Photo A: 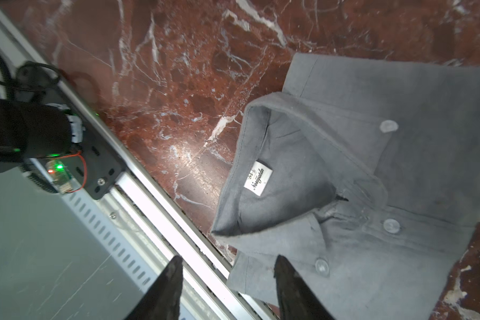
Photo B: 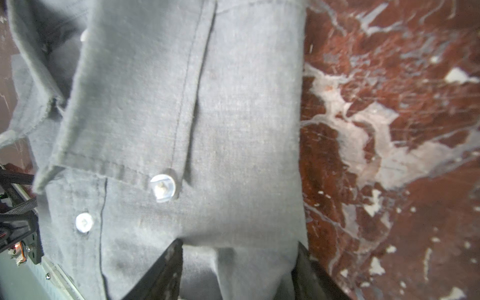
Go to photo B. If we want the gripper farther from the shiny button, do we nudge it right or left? Right
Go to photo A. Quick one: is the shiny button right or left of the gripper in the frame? Right
